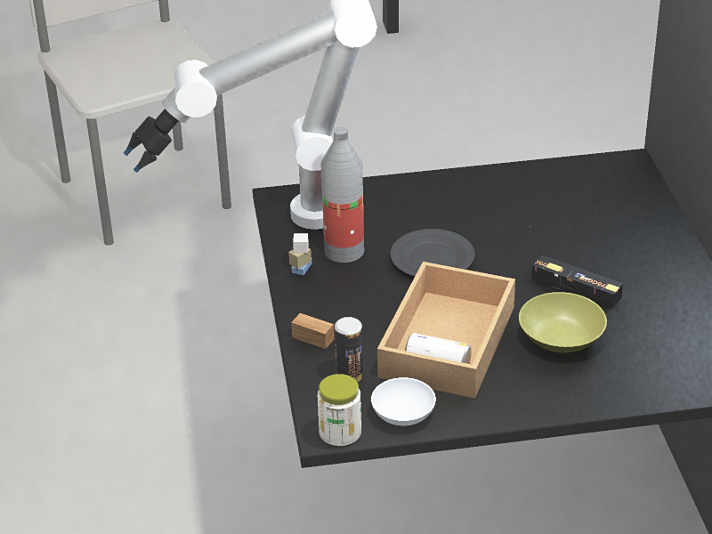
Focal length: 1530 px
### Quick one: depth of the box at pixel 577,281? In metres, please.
3.22

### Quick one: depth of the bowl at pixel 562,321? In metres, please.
3.16

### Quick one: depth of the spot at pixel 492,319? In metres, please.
3.18

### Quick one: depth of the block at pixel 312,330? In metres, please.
3.11

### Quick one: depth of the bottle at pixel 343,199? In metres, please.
3.25

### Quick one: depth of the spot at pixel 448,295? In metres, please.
3.24

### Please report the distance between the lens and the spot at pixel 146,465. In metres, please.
3.76

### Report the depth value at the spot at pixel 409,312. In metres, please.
3.15

